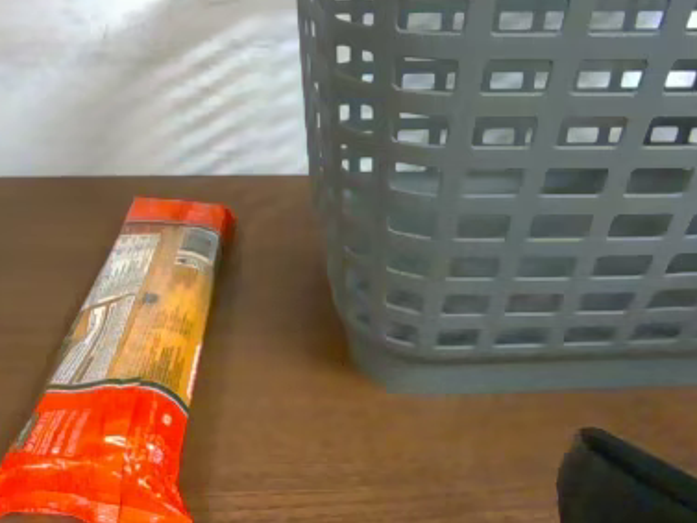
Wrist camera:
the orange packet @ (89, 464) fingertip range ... 19.4cm.
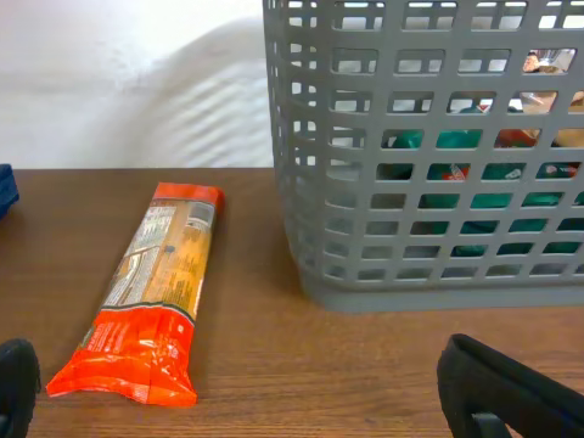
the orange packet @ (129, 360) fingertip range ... 19.5cm.
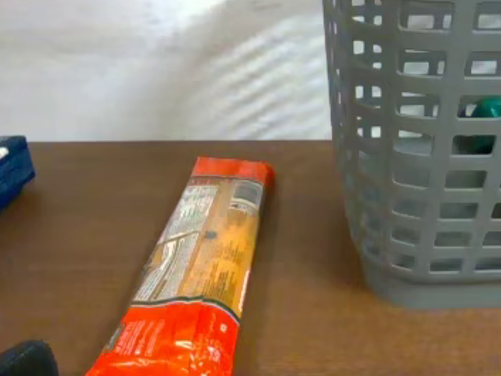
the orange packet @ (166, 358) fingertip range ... 19.4cm.
